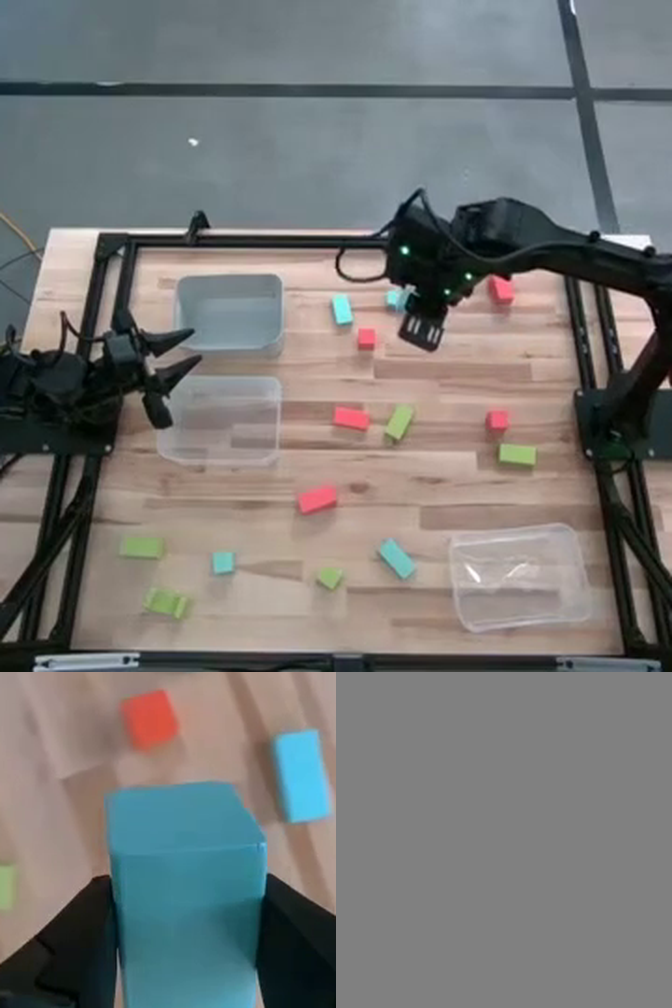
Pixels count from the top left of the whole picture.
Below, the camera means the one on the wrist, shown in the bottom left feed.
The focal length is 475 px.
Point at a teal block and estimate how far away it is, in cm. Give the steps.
Location: (184, 918)
Opposite edges: (118, 928), (261, 917)
Span in the image = √((261 - 118)² + (928 - 917)²) = 143 px
Physical span ≈ 2.8 cm
Distance = focal length · physical span / span in the image = 475 · 2.8 / 143 = 9.3 cm
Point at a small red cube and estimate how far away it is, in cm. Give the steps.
Location: (152, 719)
Opposite edges: (141, 694), (158, 746)
Span in the image = √((158 - 141)² + (746 - 694)²) = 55 px
Physical span ≈ 3.5 cm
Distance = focal length · physical span / span in the image = 475 · 3.5 / 55 = 30.2 cm
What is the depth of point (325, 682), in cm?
33.5
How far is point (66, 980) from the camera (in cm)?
6.3
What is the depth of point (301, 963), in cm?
7.2
